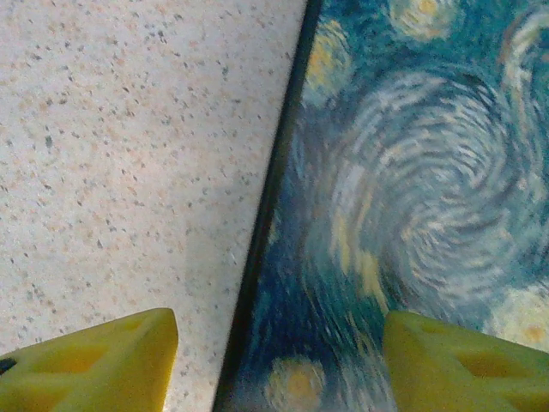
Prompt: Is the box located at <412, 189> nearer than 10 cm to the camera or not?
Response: No

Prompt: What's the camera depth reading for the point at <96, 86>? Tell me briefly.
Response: I'd estimate 16.8 cm.

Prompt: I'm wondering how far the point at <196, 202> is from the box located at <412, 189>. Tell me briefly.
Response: 11.4 cm or so.

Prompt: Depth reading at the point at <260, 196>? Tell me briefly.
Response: Approximately 17.7 cm.

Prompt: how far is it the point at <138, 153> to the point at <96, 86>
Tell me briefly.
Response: Looks like 4.0 cm.

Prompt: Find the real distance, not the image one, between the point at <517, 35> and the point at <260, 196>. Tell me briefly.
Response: Estimated: 16.4 cm.

